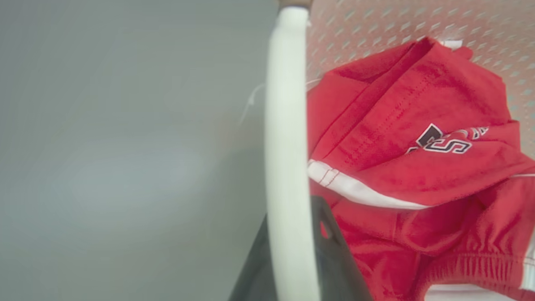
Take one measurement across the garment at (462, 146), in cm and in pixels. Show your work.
Physical size ≈ 17.0 cm
Edges: (462, 47), (462, 283)
Size in the image = 283 - 47 = 236 px
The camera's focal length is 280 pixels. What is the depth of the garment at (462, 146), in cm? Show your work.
Distance = focal length * physical size / size in the image = 280 * 17.0 / 236 = 20.2 cm
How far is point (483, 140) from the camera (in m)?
0.194
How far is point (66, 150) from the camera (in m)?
0.202
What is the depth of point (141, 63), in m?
0.216
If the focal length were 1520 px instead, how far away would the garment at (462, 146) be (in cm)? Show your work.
Distance = focal length * physical size / size in the image = 1520 * 17.0 / 236 = 109.5 cm
